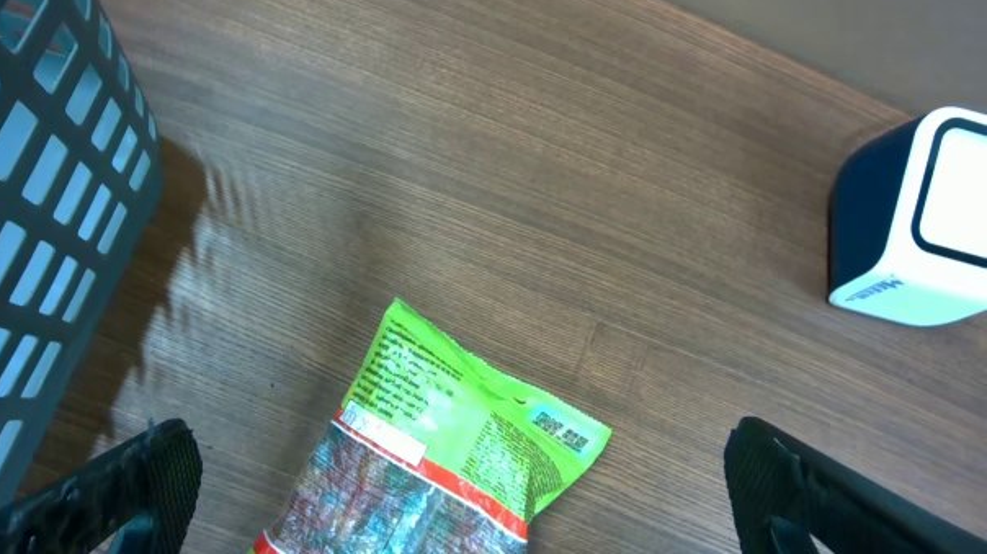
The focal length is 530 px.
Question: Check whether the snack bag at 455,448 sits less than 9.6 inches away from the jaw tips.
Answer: yes

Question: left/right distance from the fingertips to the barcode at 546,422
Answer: right 1.8 inches

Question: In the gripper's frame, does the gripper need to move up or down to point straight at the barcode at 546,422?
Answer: down

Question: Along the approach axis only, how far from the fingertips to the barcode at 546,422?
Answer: approximately 5.9 inches

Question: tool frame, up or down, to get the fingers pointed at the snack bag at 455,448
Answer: down

